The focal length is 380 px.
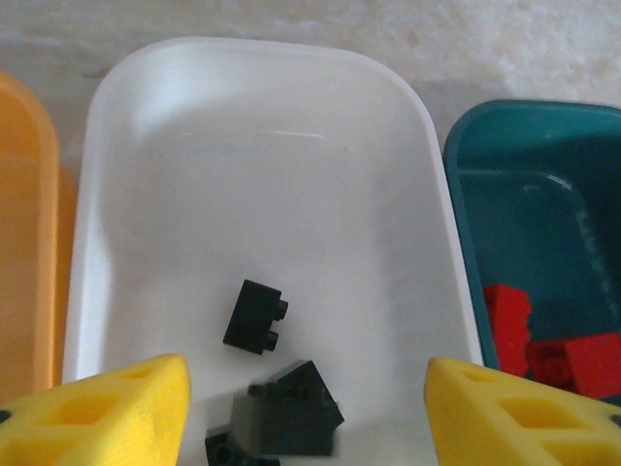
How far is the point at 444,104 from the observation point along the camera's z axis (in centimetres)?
28.9

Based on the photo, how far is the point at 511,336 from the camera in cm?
20.5

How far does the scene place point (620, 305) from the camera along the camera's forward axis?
0.842ft

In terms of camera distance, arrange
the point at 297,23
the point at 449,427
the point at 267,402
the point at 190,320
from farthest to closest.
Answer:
1. the point at 297,23
2. the point at 190,320
3. the point at 267,402
4. the point at 449,427

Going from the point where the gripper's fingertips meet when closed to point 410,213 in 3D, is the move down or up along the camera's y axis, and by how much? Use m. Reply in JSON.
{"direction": "up", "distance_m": 0.047}

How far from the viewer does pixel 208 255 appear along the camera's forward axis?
0.21 metres

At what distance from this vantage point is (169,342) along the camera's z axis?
19.7 centimetres

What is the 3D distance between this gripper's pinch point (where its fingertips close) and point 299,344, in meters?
0.12

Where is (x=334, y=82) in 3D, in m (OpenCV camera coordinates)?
(0.017, -0.084, 0.208)

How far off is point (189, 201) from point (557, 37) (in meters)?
0.36

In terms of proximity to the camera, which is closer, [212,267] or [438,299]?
[438,299]

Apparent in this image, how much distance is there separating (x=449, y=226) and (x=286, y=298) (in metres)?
0.10

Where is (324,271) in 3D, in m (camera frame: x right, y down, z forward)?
(0.012, 0.021, 0.226)

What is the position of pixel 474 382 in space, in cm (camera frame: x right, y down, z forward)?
(3.4, 2.9, 7.6)

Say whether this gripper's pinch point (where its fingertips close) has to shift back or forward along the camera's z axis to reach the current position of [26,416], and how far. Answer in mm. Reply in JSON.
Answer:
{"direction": "back", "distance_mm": 31}

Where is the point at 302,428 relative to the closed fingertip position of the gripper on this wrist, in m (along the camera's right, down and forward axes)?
(-0.002, 0.051, 0.076)

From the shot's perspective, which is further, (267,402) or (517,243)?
(517,243)

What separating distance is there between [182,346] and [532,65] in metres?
0.35

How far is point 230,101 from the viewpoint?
0.704ft

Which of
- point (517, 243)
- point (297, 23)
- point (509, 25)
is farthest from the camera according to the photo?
point (509, 25)

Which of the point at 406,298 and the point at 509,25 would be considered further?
the point at 509,25

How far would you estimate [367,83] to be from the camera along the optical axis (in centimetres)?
20.5

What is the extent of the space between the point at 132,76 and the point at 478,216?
0.733ft

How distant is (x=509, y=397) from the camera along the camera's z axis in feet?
0.23

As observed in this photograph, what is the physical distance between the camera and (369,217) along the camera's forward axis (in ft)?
0.78

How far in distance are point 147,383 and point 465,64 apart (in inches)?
12.94

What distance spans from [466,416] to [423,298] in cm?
12.6
